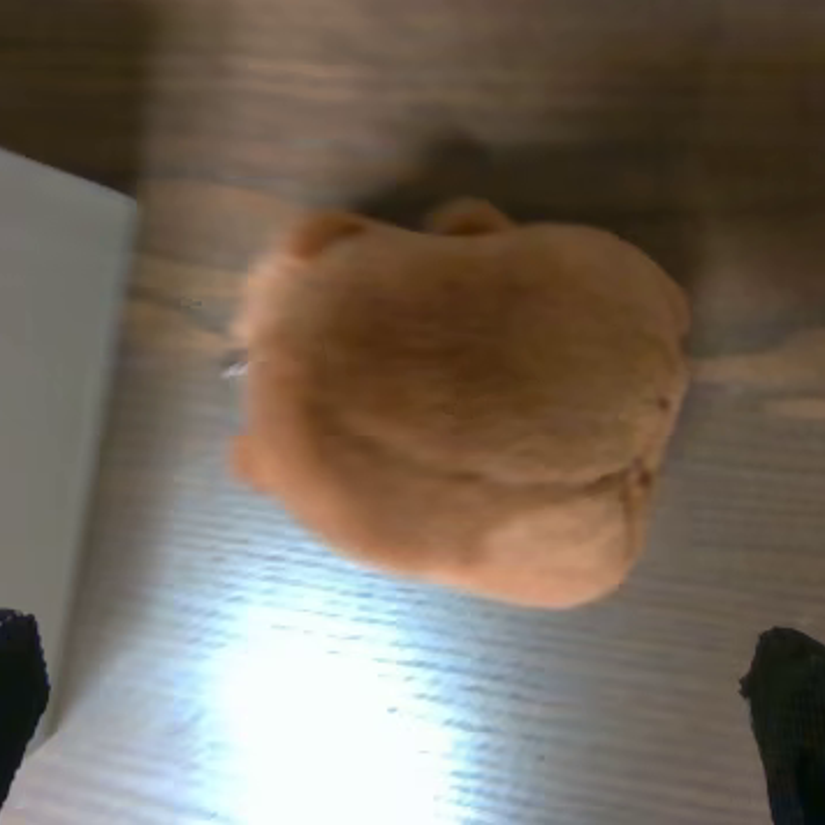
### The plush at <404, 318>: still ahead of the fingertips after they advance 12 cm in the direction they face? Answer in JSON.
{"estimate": false}

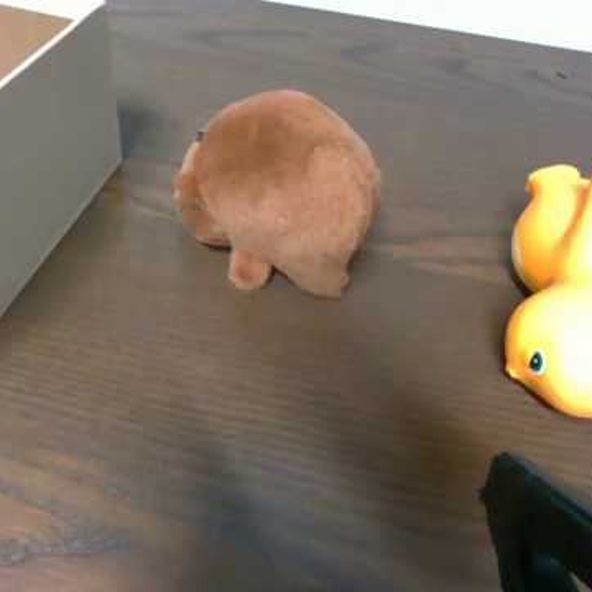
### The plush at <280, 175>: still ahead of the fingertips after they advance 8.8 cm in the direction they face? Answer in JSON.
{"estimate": true}

